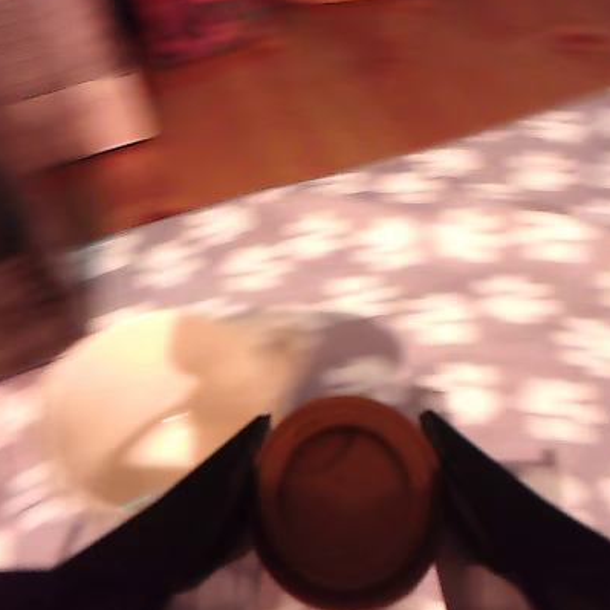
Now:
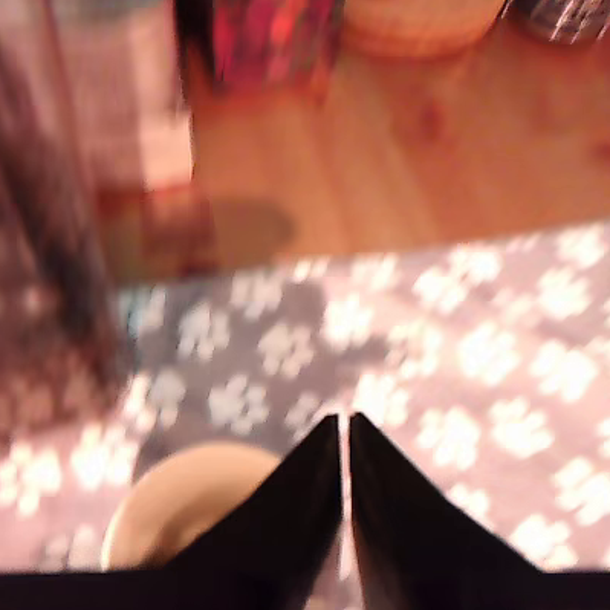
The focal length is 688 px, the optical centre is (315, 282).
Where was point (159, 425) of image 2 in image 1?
hidden
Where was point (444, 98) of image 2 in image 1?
[394, 30]
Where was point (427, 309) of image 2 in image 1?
[399, 207]
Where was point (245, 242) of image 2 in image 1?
[207, 184]
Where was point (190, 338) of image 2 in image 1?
[157, 274]
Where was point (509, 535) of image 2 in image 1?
[519, 400]
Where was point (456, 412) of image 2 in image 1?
[444, 294]
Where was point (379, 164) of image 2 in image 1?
[336, 95]
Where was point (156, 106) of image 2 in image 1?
[93, 60]
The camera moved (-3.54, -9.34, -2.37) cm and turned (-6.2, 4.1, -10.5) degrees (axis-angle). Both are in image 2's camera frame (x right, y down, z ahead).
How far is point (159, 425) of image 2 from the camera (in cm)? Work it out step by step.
In image 1: hidden, so can't triangulate
Estimated depth ≈ 36.0 cm
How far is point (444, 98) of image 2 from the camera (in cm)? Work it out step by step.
In image 1: (394, 30)
Lens distortion: small
Without the rotation = (394, 30) rotated by (6.2, -4.1, 10.5) degrees = (400, -40)
Disparity in y = -40 − 98 = -138 px
Pixels from centre = -40 − 282 = -322 px
Depth = (focal length × move down − pixels from centre × move ahead) / disparity = (688 × (-9.34) − (-322) × (-2.37)) / (-138) = (-6425.92 − 763.14) / (-138) = -7189.06 / (-138) = 52.1 cm
